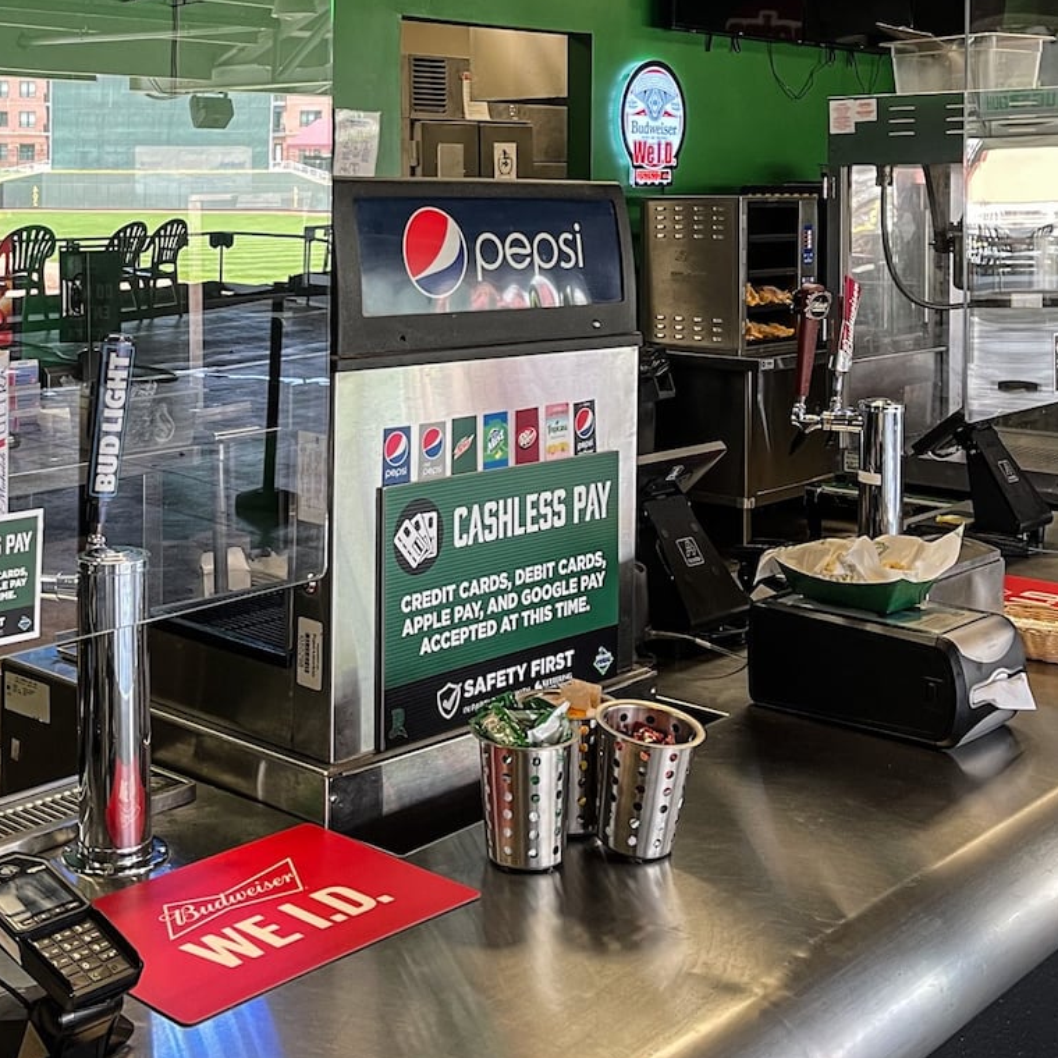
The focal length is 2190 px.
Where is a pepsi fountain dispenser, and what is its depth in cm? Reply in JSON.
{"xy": [436, 508], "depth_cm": 241.7}
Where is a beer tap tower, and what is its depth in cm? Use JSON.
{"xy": [852, 418], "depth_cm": 318.5}
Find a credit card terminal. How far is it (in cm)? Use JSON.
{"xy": [50, 930], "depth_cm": 184.5}
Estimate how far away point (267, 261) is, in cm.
231.4
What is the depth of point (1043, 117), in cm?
421.0
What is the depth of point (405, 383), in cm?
239.9
